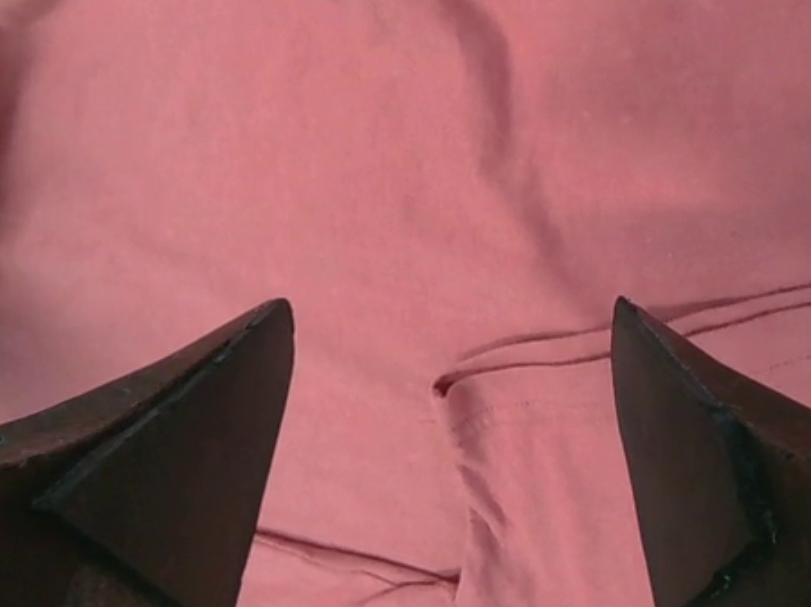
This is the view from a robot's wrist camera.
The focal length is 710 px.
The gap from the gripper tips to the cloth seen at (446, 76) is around 0.094 meters.
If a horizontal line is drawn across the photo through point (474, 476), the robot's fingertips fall above it.
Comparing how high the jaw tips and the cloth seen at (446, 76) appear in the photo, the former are lower.
